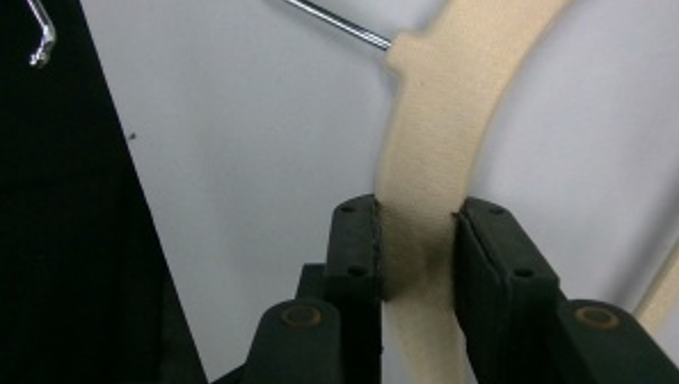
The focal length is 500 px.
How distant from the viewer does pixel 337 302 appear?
7.0 cm

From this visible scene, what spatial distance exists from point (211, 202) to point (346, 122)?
0.034m

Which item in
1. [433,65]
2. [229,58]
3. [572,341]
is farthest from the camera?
[229,58]

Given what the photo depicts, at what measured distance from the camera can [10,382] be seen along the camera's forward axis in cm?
17.2

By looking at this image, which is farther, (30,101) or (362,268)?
(30,101)

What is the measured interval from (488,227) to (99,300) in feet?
0.515

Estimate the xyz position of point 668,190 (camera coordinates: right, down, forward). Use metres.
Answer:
(0.071, 0.000, 0.102)

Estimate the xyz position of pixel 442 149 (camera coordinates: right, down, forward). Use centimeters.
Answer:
(1.8, -0.7, 8.4)

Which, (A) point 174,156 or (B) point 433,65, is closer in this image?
(B) point 433,65

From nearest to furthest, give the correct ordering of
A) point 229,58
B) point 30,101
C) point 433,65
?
1. point 433,65
2. point 229,58
3. point 30,101

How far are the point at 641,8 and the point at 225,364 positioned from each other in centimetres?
11.2

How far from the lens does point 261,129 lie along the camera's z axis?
106mm

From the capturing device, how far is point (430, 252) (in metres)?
0.088

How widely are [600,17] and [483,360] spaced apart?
0.071 metres

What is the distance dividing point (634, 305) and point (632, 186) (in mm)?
26

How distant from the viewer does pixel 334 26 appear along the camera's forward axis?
0.100 m

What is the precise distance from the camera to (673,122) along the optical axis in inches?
3.90

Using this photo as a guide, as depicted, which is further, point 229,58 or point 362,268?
point 229,58

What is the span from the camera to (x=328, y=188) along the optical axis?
10.8cm

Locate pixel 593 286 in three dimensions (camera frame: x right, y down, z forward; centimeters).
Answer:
(5.7, 2.1, 10.6)

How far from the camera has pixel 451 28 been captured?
80 millimetres

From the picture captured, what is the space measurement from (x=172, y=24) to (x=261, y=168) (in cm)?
3.4

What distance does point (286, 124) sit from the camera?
0.106 meters
